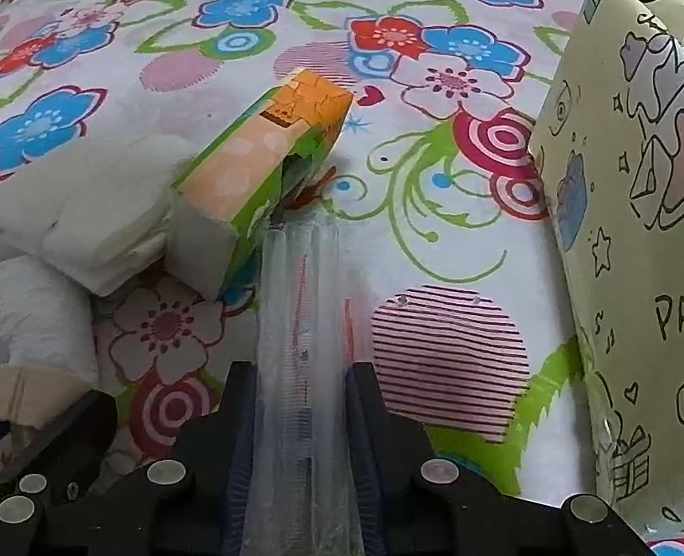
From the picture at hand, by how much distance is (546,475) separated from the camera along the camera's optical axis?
129 mm

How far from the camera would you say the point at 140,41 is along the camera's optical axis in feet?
0.993

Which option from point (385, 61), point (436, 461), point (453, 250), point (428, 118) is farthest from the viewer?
point (385, 61)

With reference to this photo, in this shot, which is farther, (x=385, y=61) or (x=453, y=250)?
(x=385, y=61)

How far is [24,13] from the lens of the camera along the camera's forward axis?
0.387 m

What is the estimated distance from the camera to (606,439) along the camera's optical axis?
11.5cm

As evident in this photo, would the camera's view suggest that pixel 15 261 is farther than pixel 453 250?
No

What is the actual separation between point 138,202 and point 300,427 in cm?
9.4

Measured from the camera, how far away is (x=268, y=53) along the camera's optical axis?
0.914 ft

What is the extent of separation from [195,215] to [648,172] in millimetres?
121

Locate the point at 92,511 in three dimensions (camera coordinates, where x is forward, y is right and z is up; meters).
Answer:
(0.069, -0.041, -0.040)

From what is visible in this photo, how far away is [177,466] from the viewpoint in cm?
7.9

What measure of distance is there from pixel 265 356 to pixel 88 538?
0.067 m

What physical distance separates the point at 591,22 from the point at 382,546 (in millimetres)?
155

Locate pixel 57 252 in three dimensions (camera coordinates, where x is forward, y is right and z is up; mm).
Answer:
(142, -93, 8)

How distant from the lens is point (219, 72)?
10.45 inches

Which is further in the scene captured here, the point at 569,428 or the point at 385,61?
the point at 385,61

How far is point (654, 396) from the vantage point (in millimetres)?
96

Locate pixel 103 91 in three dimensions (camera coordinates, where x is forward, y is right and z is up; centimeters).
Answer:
(26.1, -14.5, 11.4)

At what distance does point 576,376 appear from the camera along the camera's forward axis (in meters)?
0.148

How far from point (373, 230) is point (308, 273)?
0.057m

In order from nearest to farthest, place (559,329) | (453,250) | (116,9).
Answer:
(559,329) → (453,250) → (116,9)

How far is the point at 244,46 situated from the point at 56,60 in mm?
154
